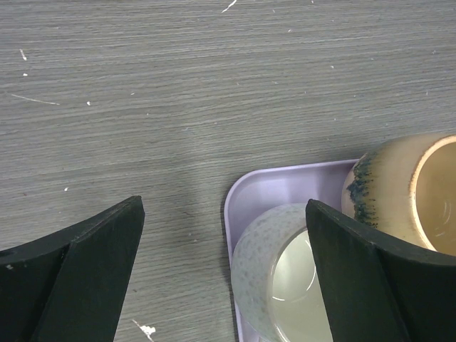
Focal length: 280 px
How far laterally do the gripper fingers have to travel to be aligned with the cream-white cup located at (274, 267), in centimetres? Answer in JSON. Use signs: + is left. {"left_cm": -2.7}
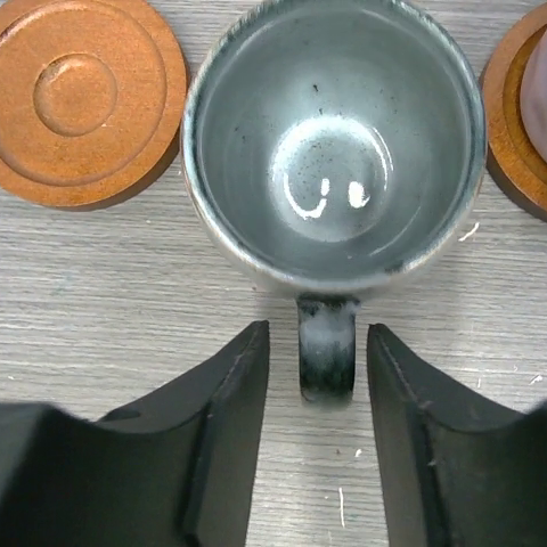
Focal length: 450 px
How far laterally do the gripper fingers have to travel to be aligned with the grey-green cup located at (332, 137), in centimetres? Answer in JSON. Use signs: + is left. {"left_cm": -0.5}
